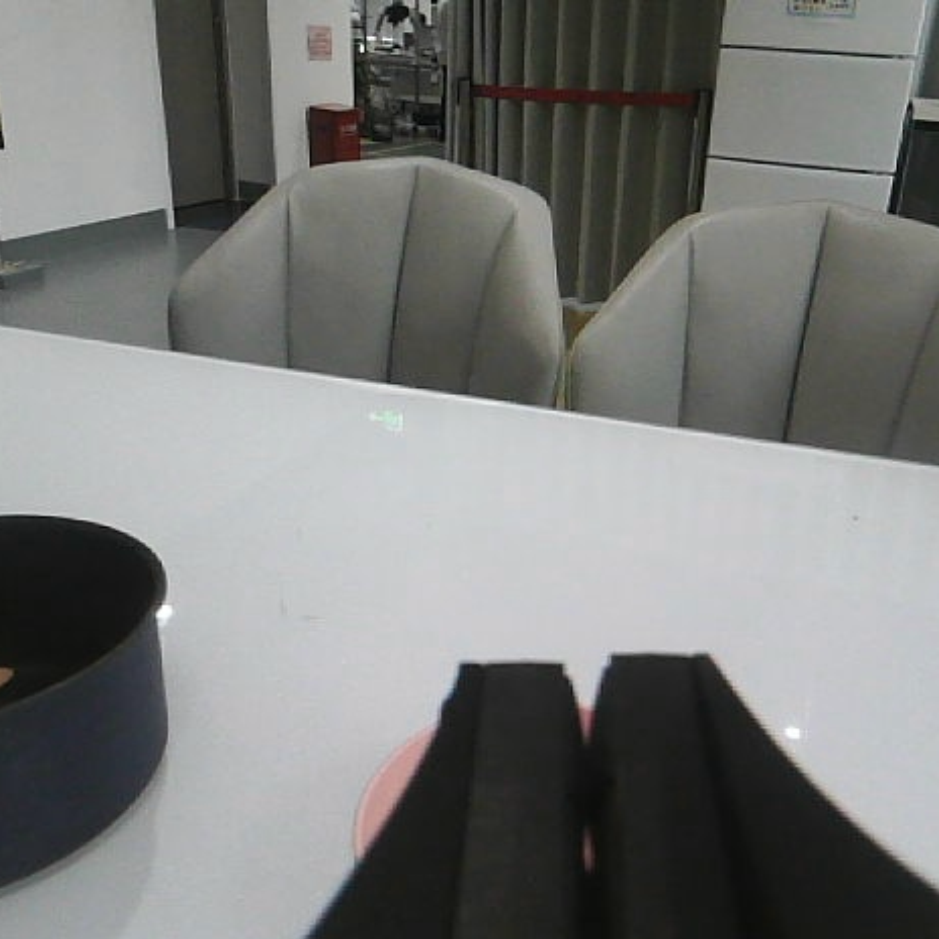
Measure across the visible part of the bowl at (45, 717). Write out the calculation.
Real size ≈ 16.4 cm
Edge pixels: (44, 517), (44, 867)
Size in the image = 867 - 517 = 350 px
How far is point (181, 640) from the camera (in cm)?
55.5
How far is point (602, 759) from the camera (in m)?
0.100
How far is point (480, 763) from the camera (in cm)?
9.3
